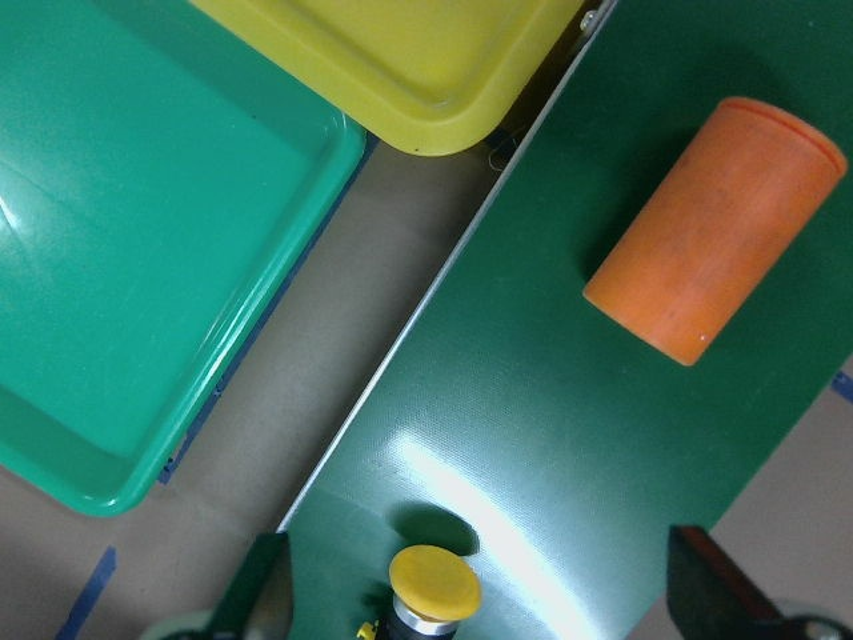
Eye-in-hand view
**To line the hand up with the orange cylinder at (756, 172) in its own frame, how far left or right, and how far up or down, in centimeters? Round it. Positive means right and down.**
[9, -10]

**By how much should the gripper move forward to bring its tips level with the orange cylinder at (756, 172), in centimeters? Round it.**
5

